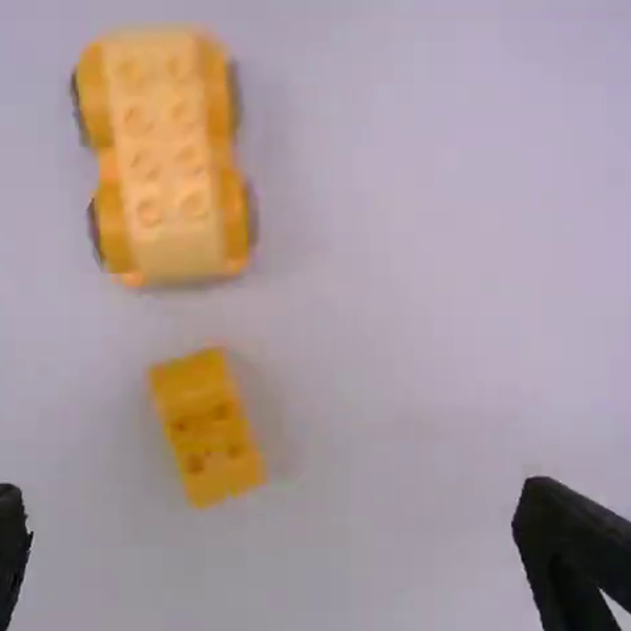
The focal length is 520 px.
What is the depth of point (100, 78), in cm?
18.1
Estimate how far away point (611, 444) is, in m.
0.250
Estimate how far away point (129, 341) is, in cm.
21.8
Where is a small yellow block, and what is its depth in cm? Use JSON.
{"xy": [205, 427], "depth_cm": 20.2}
